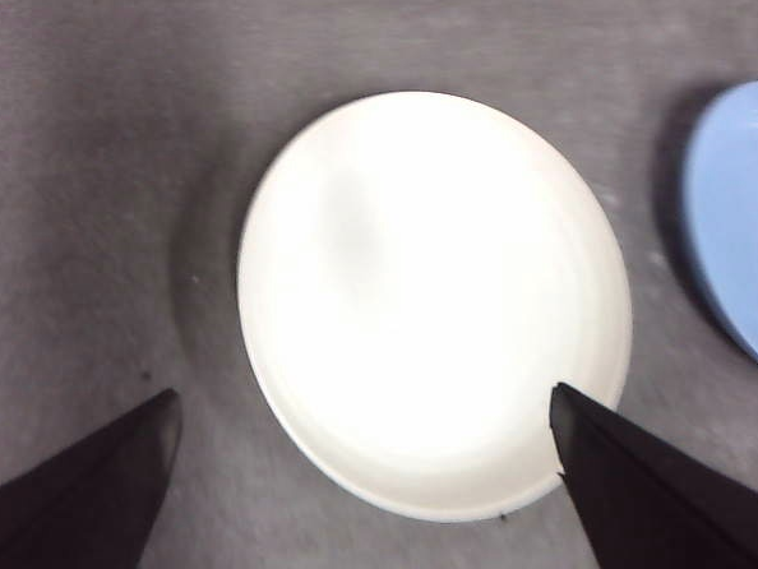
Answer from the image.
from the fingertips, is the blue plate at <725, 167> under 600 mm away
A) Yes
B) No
A) Yes

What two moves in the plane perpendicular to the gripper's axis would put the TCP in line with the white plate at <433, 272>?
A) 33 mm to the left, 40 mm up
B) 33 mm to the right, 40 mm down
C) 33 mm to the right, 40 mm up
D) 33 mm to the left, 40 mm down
B) 33 mm to the right, 40 mm down

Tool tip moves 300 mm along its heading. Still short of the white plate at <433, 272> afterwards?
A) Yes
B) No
B) No

